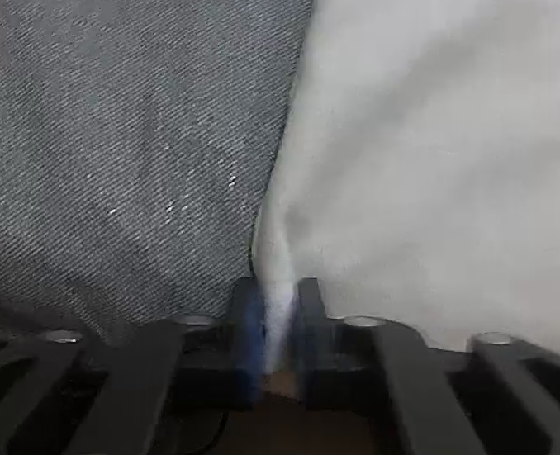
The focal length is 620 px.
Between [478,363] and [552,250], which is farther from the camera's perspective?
[552,250]

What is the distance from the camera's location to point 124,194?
17.0 cm

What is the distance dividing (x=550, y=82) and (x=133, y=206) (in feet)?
0.472

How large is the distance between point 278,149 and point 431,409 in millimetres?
112

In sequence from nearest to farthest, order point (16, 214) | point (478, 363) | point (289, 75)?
point (478, 363), point (16, 214), point (289, 75)

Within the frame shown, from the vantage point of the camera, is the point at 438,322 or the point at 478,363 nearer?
the point at 478,363

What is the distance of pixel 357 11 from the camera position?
0.189 metres

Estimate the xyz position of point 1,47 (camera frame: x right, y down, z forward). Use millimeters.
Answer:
(-88, -54, 173)

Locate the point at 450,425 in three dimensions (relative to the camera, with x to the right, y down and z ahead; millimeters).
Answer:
(22, 26, 74)

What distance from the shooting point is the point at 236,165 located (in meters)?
0.178

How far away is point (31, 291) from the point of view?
0.159 meters

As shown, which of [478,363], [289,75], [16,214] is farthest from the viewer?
[289,75]

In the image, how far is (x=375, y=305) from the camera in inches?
6.39

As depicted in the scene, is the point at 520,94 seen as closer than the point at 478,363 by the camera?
No

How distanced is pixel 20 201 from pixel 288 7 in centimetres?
10.6

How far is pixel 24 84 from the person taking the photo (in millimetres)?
173

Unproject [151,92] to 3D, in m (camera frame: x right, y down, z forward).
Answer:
(-0.039, -0.040, 0.180)

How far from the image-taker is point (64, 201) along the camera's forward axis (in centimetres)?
16.7

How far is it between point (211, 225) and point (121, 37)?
0.066 m

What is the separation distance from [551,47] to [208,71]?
122mm

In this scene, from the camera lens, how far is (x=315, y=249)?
163mm

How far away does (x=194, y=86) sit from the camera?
182 mm
